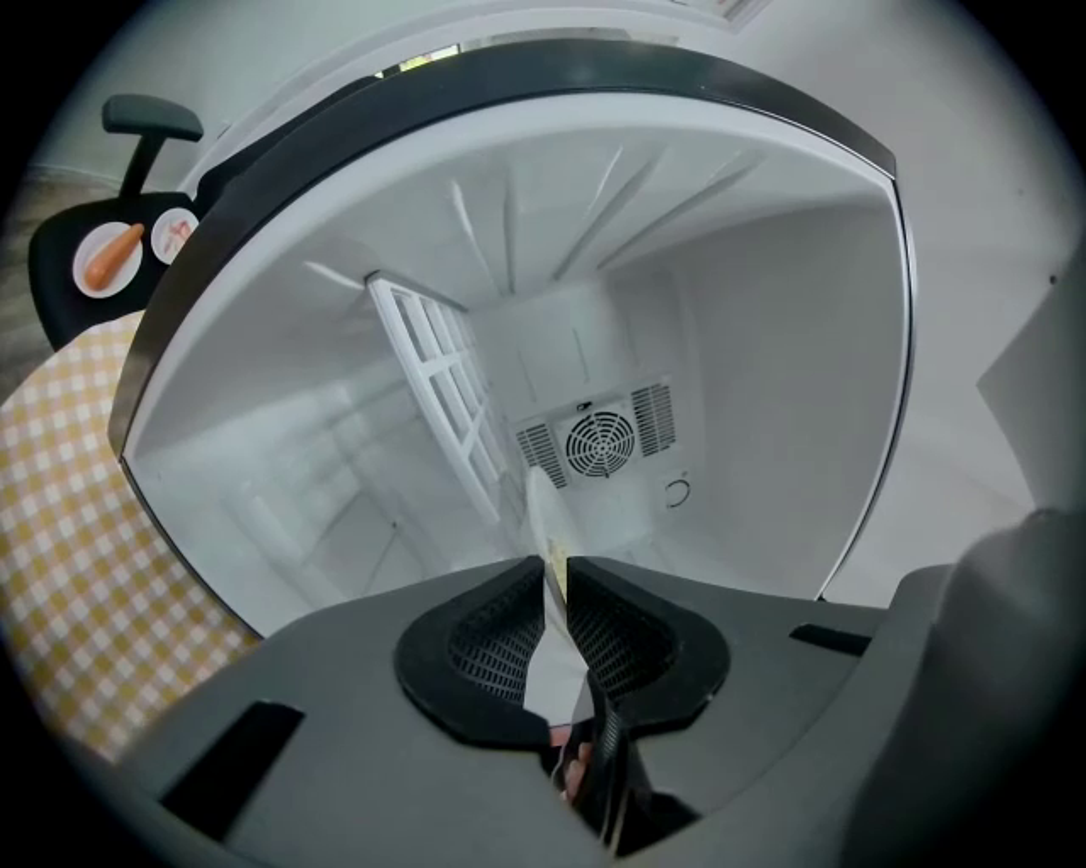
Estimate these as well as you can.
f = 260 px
**Check whether the width of the fan vent @ (598, 441) is under 0.2 m.**
Yes.

**Find the depth of the fan vent @ (598, 441). Measure in m.**
0.280

